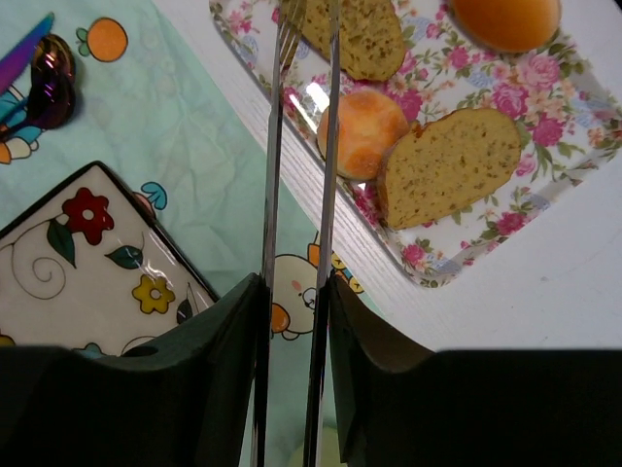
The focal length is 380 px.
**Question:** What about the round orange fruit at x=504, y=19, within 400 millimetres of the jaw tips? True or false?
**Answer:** True

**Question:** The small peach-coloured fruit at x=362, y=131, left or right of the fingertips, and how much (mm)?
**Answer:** Right by 41 millimetres

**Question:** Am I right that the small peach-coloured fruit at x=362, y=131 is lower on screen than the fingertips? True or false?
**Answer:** False

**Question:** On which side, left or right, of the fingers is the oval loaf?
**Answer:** Right

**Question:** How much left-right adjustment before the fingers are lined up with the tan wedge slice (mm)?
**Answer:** Right by 102 millimetres

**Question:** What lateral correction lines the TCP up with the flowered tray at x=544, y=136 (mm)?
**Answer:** Right by 197 millimetres

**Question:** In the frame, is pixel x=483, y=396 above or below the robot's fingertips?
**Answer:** Below

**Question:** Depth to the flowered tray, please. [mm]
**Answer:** About 309 millimetres

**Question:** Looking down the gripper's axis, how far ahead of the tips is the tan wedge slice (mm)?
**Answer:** About 129 millimetres

